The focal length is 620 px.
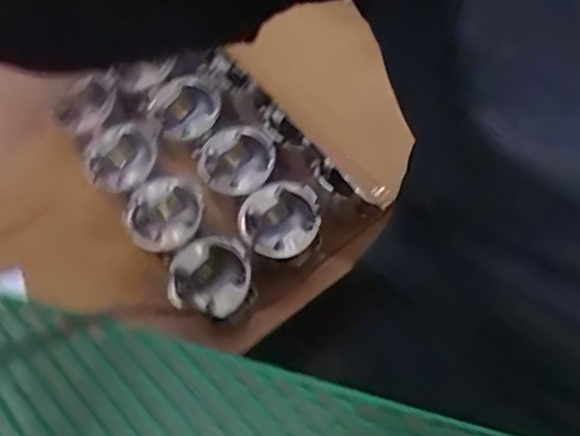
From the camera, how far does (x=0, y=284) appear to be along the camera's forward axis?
338 mm

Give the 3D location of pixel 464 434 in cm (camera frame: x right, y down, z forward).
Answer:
(7.9, 9.7, 27.8)

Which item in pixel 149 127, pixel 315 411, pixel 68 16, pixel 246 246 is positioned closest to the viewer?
pixel 68 16

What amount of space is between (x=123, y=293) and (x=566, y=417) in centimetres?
77.7

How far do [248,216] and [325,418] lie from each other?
59.1 cm

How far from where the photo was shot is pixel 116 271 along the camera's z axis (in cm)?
101.6

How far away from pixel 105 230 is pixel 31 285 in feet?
0.52

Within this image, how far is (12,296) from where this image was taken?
338 mm

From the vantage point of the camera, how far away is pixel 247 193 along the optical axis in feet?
2.96

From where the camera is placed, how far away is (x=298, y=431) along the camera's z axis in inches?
11.33

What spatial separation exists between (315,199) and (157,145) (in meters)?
0.27

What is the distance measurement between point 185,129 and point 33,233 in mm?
282

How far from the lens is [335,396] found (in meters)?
0.29

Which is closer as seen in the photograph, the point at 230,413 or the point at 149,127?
the point at 230,413

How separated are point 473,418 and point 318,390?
211 mm

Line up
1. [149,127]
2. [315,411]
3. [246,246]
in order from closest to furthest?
[315,411], [246,246], [149,127]

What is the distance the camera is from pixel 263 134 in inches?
35.80

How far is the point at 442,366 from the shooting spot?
468 millimetres

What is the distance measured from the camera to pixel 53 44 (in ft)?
0.73

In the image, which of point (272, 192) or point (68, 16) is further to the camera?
point (272, 192)

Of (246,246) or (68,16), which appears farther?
(246,246)

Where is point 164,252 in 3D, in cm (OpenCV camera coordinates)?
(-18.0, 4.9, 87.8)

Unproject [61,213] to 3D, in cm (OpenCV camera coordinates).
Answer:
(-31.1, -0.6, 83.4)
